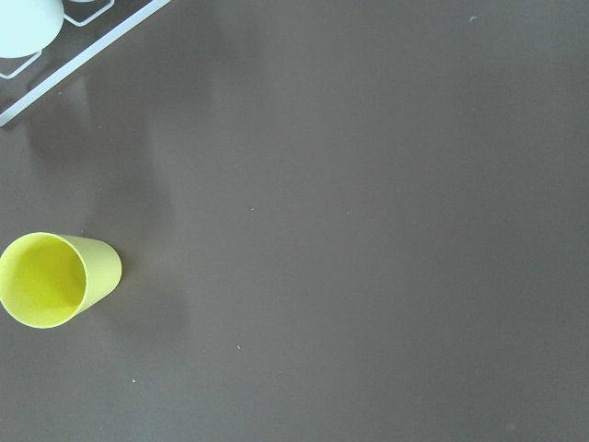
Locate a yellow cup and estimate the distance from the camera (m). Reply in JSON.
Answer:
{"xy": [57, 280], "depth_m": 0.391}

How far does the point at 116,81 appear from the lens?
41.1cm

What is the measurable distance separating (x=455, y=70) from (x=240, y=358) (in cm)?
33.6

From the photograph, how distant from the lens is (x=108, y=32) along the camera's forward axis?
0.410 m

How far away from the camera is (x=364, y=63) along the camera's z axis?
1.308 feet

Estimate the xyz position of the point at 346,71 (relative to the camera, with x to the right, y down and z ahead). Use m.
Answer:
(0.048, -0.142, 0.400)

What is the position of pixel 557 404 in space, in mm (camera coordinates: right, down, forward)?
(242, 167, 392)

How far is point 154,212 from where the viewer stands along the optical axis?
1.346 feet

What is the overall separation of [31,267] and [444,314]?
0.368m

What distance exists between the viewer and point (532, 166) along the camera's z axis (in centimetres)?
39.2

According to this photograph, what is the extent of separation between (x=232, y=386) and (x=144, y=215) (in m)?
0.183

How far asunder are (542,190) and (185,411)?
393mm

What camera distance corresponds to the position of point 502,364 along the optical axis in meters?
0.395

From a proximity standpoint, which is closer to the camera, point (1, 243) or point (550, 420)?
point (550, 420)

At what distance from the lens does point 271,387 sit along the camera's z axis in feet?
1.331

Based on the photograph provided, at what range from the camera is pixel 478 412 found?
0.396m
